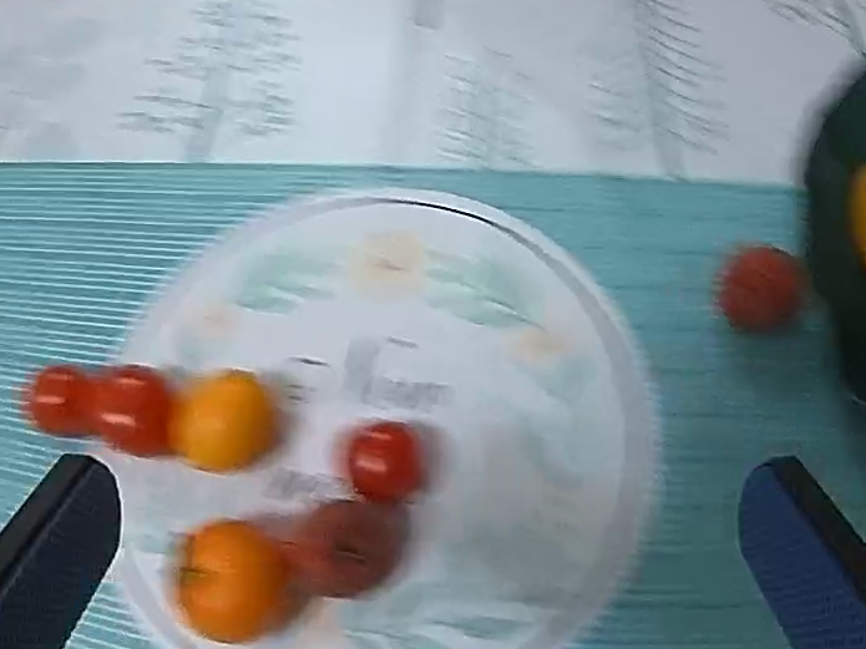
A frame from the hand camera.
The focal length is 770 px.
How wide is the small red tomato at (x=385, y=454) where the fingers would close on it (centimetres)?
2.5 centimetres
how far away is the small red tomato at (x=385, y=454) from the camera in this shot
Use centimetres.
23.3 centimetres
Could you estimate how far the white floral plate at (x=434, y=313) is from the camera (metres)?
0.281 metres
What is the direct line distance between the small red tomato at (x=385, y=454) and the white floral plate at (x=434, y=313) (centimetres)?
6.5 centimetres
